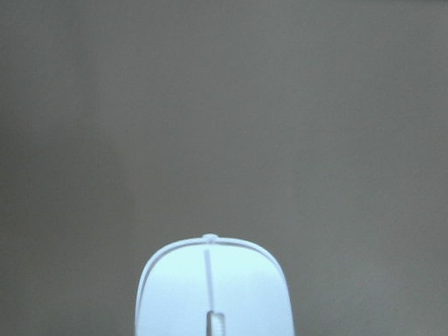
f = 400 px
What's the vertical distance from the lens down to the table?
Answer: about 250 mm
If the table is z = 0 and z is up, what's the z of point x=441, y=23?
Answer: about 0 mm
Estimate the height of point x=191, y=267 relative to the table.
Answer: about 105 mm
